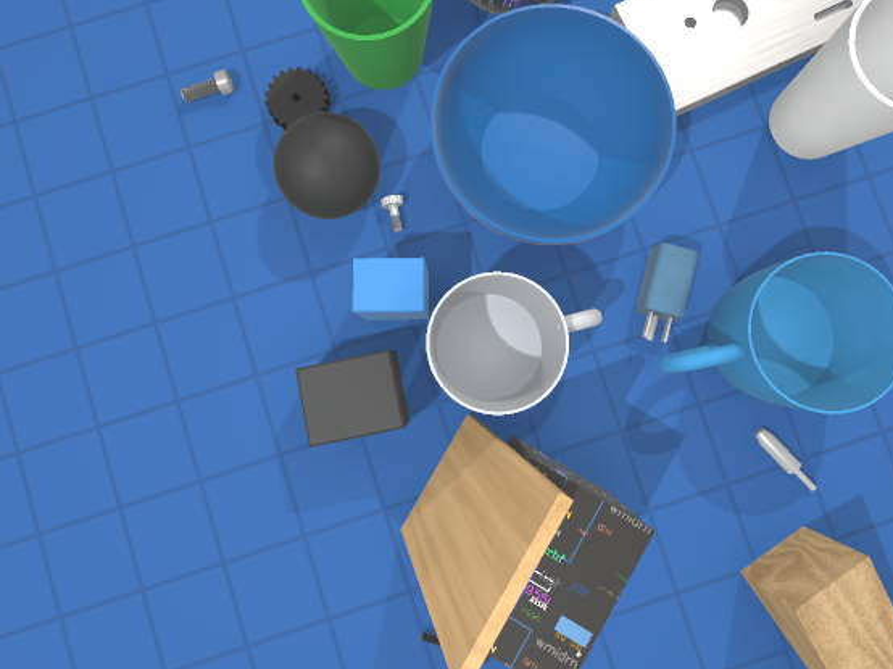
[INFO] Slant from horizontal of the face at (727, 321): 87°
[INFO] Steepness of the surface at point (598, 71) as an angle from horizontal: 57°
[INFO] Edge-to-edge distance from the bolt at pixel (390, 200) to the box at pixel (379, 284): 1.1 inches
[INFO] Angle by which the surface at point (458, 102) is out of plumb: 30°
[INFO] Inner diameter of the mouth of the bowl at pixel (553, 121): 5.6 inches
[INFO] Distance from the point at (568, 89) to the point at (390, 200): 5.6 inches
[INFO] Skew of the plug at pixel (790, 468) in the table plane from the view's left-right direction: 47°
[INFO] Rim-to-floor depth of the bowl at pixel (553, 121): 2.4 inches
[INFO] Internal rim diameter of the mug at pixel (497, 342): 2.9 inches
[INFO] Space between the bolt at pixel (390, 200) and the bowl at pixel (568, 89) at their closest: 1.6 inches
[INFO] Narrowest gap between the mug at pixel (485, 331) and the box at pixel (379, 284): 0.2 inches
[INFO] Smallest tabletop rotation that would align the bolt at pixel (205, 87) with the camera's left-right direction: 19°
